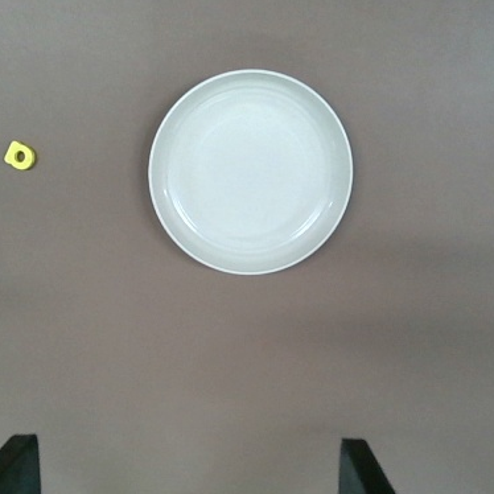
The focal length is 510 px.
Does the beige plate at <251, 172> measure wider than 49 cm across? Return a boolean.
False
